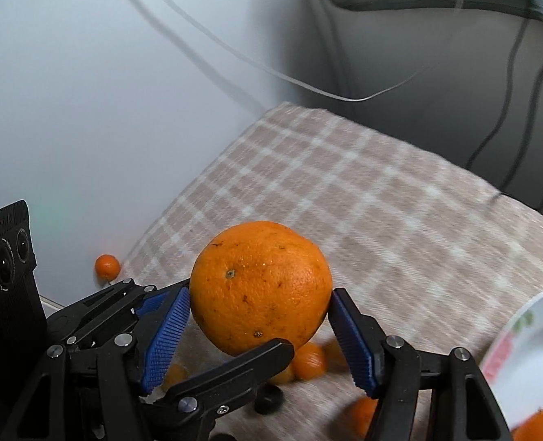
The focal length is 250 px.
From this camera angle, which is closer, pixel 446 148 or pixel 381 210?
pixel 381 210

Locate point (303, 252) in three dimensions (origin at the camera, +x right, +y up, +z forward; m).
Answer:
(0.014, -0.014, 0.111)

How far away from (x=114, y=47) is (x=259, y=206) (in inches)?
9.78

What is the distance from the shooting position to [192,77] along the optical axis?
0.266 metres

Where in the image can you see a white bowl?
(532, 327)

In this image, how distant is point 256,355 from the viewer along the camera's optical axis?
3.28 inches

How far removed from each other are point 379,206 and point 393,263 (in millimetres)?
55

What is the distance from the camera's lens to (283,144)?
30.4 centimetres

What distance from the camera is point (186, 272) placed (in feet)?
0.815

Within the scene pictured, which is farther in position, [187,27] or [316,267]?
[187,27]

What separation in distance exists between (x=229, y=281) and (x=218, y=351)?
0.122m

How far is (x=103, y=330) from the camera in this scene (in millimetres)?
107

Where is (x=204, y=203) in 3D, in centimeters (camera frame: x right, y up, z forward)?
(-8.2, 2.1, 29.9)

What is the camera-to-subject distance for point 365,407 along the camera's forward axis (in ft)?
0.370

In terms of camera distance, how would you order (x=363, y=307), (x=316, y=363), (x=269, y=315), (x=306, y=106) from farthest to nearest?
(x=306, y=106) > (x=363, y=307) > (x=316, y=363) > (x=269, y=315)

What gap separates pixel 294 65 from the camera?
35.1 centimetres

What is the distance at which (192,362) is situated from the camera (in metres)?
0.189

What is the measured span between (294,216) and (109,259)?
251 mm
